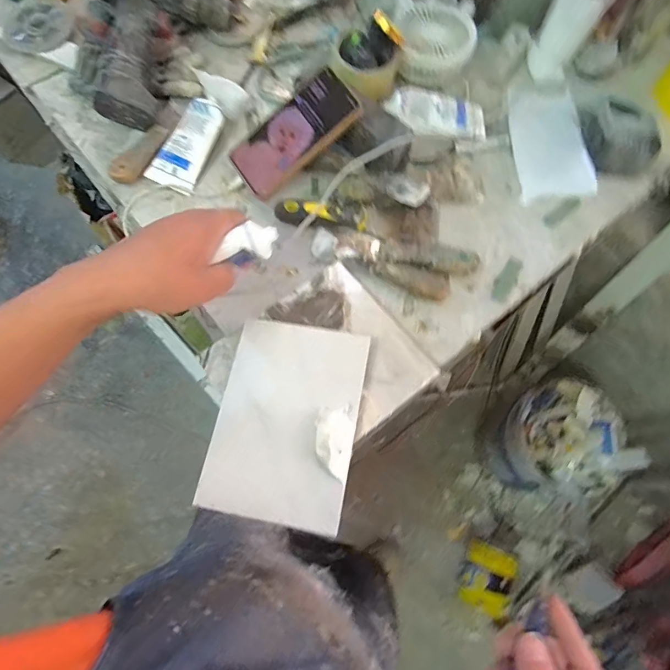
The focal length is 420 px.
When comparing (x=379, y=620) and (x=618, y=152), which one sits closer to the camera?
(x=618, y=152)

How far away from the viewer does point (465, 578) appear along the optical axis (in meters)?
1.220

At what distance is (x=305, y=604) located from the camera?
376mm

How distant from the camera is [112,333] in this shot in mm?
1472

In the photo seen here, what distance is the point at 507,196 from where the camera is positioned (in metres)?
0.524

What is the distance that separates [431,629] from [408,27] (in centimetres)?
147.1

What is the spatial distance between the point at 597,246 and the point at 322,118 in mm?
879

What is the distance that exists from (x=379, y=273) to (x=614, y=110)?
0.374 metres

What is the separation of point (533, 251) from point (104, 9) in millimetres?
630

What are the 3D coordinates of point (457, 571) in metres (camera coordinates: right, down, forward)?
(0.375, 0.721, 1.261)

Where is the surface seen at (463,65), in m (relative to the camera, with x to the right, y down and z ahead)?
(0.178, -0.374, 0.569)

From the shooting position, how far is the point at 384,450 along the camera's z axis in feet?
4.654

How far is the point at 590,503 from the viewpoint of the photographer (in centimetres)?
139.9

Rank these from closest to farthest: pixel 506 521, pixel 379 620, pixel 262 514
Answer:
pixel 262 514 < pixel 379 620 < pixel 506 521

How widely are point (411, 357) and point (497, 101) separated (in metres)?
0.387

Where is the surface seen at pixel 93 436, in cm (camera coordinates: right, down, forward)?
(-78.8, 33.2, 138.1)

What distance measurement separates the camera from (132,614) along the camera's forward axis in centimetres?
30.2

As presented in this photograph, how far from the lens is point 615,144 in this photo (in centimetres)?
49.1

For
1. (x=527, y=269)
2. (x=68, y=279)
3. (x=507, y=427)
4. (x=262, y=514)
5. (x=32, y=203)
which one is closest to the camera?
(x=68, y=279)

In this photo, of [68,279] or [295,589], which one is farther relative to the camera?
[295,589]

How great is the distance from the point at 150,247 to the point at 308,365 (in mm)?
179

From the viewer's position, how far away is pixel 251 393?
41.6 cm

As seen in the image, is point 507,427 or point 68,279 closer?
point 68,279
